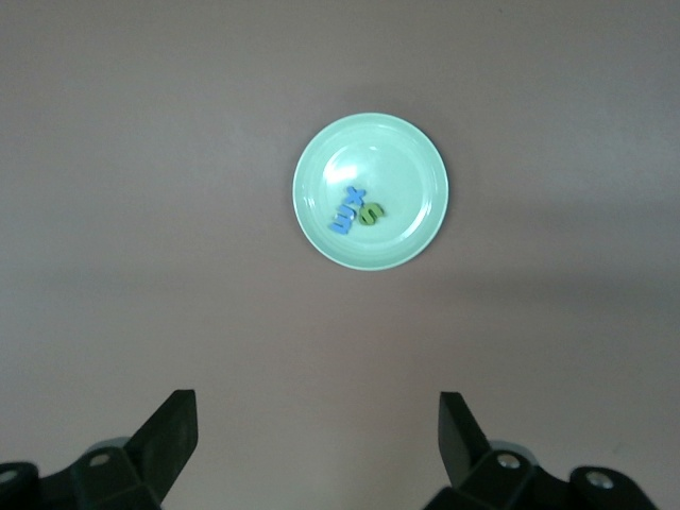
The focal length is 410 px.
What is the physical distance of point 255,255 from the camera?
1.941 ft

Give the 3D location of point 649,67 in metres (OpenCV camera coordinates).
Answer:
(0.362, -0.227, 0.484)

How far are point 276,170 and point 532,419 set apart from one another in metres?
0.502

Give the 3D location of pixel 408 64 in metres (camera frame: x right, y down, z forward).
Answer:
(0.082, -0.247, 0.518)

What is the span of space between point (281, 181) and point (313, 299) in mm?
172

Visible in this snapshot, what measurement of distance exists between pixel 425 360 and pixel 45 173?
62.7 centimetres

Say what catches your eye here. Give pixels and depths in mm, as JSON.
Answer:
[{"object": "letters", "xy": [347, 214], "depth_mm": 553}]

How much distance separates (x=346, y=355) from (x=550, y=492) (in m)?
0.510

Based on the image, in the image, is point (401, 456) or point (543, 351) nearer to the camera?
point (543, 351)

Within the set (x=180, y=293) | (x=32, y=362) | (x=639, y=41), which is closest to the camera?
(x=639, y=41)

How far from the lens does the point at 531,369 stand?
1.866ft

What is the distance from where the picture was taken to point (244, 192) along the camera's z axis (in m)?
0.576

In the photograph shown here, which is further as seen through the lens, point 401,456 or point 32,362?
point 32,362

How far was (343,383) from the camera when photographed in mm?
610

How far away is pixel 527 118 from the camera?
51.1cm

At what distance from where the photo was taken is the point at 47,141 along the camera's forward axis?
60.2cm

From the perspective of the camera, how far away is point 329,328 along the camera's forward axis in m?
0.597

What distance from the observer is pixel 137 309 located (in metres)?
0.633
